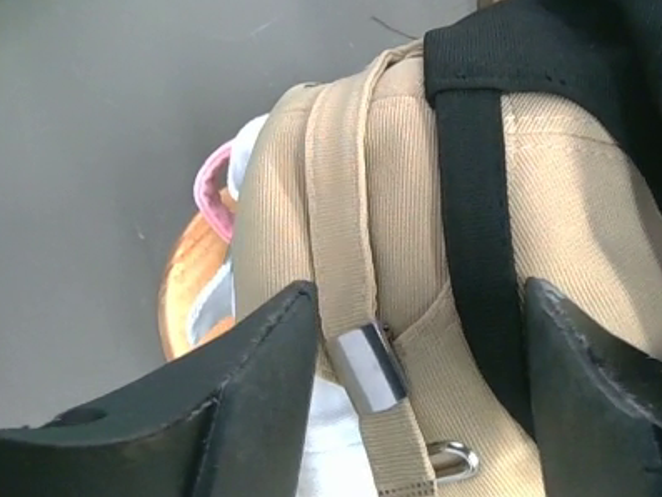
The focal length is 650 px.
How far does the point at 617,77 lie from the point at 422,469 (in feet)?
0.34

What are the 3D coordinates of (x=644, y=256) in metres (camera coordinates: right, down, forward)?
(0.072, 0.002, 0.142)

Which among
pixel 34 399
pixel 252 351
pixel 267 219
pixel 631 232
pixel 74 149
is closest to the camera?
pixel 252 351

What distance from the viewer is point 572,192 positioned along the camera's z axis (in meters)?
0.14

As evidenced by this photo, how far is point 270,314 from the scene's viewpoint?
12.3 centimetres

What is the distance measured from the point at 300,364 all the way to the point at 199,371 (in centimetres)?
3.5

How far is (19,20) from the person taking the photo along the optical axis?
34.3cm

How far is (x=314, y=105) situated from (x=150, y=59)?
0.729 feet

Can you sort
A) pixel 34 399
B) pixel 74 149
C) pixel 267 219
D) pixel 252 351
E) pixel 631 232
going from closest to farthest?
pixel 252 351 < pixel 631 232 < pixel 267 219 < pixel 34 399 < pixel 74 149

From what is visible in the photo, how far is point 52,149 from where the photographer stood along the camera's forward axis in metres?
0.34

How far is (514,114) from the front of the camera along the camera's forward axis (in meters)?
0.15

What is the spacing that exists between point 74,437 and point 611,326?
0.12 m

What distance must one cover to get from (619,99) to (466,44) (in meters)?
0.04

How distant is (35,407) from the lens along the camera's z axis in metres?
0.32

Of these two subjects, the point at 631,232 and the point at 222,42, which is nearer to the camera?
the point at 631,232

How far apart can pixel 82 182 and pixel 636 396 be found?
1.027 ft

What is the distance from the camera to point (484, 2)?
1.564 ft

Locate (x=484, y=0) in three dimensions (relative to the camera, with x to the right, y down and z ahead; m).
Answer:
(0.117, -0.189, 0.477)

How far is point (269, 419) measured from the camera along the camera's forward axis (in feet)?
0.34

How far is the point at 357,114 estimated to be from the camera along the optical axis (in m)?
0.17

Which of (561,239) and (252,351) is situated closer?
(252,351)

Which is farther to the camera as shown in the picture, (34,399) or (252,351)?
(34,399)

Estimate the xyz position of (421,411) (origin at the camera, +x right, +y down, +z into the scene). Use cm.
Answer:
(2.2, 3.9, 15.9)
